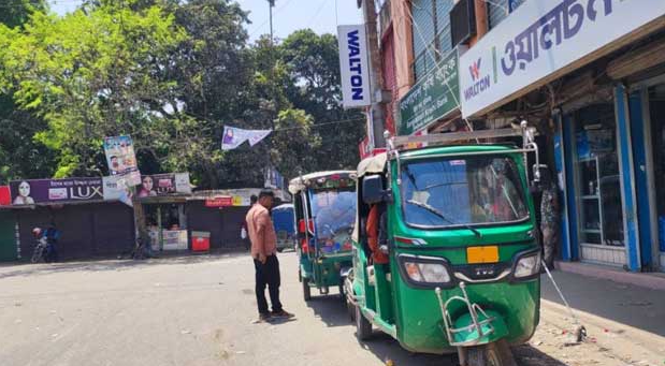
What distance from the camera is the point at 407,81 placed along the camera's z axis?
65.2ft

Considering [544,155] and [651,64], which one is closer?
[651,64]

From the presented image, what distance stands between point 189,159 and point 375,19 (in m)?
17.3

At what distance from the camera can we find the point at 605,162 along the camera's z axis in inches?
429

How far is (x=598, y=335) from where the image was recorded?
276 inches

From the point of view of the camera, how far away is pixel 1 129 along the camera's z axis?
32882mm

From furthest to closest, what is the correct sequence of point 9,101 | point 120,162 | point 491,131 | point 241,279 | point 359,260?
point 9,101 > point 120,162 > point 241,279 > point 359,260 > point 491,131

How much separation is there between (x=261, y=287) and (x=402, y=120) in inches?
416

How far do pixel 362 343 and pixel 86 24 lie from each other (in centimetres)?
2271

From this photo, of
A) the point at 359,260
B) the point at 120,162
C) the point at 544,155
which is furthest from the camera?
the point at 120,162

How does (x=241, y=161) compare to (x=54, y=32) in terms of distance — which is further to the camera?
(x=241, y=161)

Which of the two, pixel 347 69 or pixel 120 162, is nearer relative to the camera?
pixel 347 69

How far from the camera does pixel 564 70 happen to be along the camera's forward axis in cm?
809

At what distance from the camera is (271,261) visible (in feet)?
31.6

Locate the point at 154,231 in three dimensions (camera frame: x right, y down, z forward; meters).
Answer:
(-8.61, 2.33, 30.07)

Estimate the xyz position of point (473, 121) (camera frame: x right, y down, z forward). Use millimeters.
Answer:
(3076, -1341, 13795)

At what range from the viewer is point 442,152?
19.2ft

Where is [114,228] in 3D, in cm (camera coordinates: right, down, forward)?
(-1049, 217, 2991)

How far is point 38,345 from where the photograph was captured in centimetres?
875

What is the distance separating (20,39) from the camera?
26.0 meters

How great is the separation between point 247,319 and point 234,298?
2.56m

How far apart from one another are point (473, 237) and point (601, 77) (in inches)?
197

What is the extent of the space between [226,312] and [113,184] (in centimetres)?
1822
